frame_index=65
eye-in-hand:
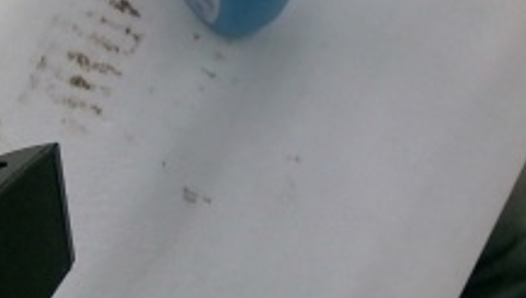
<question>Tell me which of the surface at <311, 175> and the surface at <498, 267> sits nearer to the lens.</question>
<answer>The nearer one is the surface at <311, 175>.</answer>
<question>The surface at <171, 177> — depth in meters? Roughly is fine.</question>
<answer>The camera is 0.28 m from the surface at <171, 177>.</answer>
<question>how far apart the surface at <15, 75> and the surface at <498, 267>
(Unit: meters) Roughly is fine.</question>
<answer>Around 0.36 m, point to point.</answer>
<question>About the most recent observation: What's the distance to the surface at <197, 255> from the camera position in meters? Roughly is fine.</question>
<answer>0.28 m or so.</answer>
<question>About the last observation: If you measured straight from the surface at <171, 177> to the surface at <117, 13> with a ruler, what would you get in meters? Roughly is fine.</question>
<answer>0.09 m</answer>
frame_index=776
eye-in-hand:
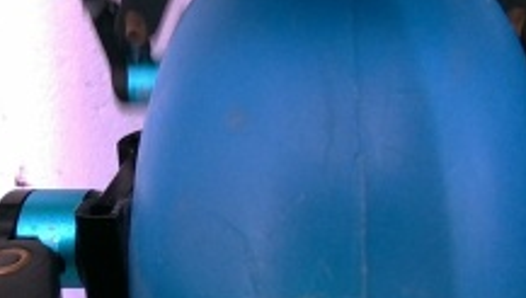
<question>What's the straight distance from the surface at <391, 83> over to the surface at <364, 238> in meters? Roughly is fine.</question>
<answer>Straight line: 0.02 m.</answer>
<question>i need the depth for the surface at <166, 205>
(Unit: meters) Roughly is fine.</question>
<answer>Approximately 0.07 m.</answer>
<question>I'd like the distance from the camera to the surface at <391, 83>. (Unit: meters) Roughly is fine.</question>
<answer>I'd estimate 0.07 m.</answer>
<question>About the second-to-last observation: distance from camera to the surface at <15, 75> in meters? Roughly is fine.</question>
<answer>The camera is 0.27 m from the surface at <15, 75>.</answer>
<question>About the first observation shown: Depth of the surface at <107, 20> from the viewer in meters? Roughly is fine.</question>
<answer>Somewhere near 0.27 m.</answer>
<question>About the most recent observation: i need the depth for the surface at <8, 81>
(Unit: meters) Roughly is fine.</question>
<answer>0.29 m or so.</answer>
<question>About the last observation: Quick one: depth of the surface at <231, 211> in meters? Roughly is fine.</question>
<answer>I'd say 0.07 m.</answer>
